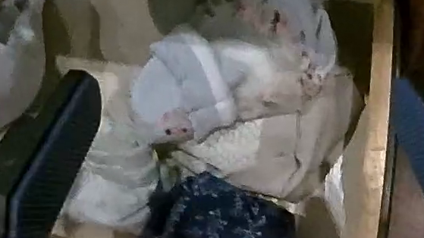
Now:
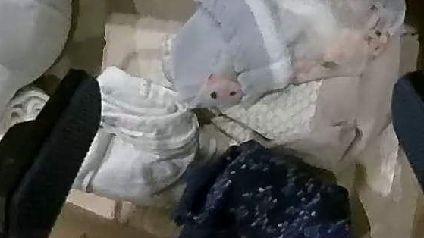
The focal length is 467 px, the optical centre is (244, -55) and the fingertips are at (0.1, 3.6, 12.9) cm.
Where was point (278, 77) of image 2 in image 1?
[224, 115]
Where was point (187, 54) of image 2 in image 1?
[146, 96]
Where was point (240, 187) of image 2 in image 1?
[193, 211]
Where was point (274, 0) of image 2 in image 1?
[218, 49]
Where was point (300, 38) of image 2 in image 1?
[242, 81]
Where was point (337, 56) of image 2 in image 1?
[275, 96]
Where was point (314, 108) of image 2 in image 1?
[258, 142]
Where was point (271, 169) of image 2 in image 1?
[220, 195]
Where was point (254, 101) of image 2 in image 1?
[204, 137]
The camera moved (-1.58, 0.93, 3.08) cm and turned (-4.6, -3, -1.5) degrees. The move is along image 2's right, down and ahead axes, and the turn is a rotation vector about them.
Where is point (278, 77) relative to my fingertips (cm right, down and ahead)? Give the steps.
Same point in image 1: (224, 115)
Lens distortion: too large to triangulate
Depth by eye ≈ 20.7 cm
Right of the camera ≈ 1.6 cm
Down from the camera ≈ 6.0 cm
Offset = (right, down, depth) - fingertips = (1.6, 6.0, 20.7) - (0.1, 3.6, 12.9) = (1.5, 2.4, 7.8) cm
Between the fingers? no
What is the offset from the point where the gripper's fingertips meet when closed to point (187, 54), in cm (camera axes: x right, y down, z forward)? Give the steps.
Same point in image 1: (146, 96)
Lens distortion: too large to triangulate
Depth by eye ≈ 21.5 cm
Right of the camera = (x - centre x) · depth / focal length = (187 - 244) · 21.5 / 467 = -2.6 cm
Down from the camera = (y - centre y) · depth / focal length = (54 - (-55)) · 21.5 / 467 = 5.0 cm
Offset = (right, down, depth) - fingertips = (-2.6, 5.0, 21.5) - (0.1, 3.6, 12.9) = (-2.7, 1.4, 8.6) cm
Between the fingers? no
